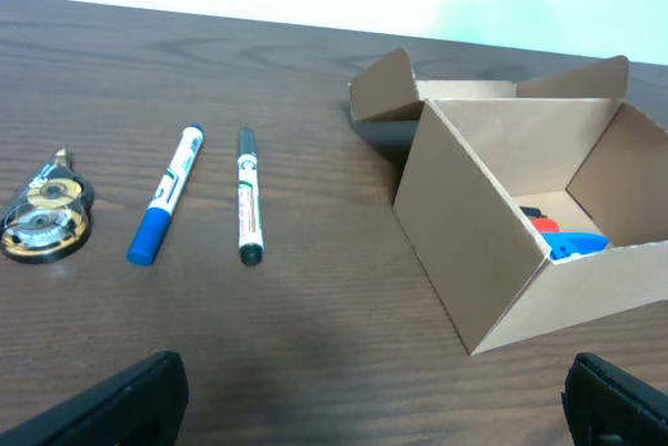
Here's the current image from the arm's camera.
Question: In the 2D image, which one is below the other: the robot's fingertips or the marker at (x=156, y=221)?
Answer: The robot's fingertips.

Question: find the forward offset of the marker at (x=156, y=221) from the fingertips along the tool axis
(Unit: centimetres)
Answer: 16.9 centimetres.

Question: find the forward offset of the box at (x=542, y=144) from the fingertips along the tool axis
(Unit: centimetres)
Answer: 26.3 centimetres.

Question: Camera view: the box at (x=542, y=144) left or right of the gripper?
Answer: Right.

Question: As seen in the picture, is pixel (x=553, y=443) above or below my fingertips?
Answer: Below.

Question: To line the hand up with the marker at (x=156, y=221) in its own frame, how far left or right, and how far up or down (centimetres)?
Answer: 13.9 centimetres to the left / 4.0 centimetres down.

